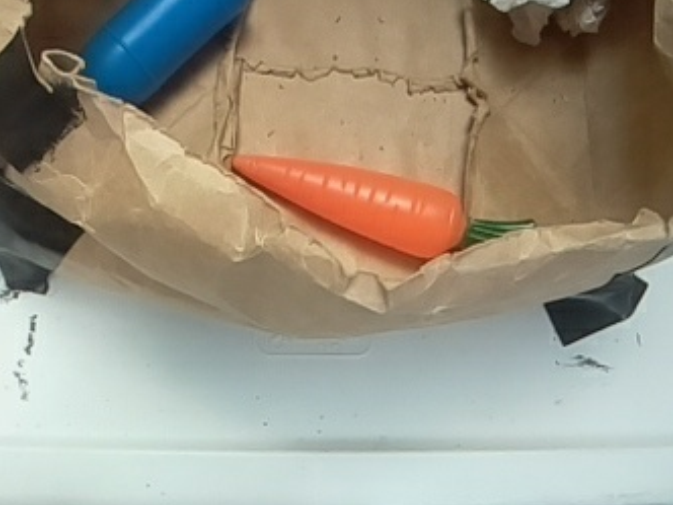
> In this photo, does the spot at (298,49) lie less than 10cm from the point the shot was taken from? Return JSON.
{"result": false}
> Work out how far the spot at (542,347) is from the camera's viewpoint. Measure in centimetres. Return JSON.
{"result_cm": 29.6}
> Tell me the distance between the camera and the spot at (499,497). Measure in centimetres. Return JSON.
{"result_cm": 27.9}
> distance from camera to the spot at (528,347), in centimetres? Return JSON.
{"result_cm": 29.6}
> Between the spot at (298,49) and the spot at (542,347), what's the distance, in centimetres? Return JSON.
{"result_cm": 16.7}
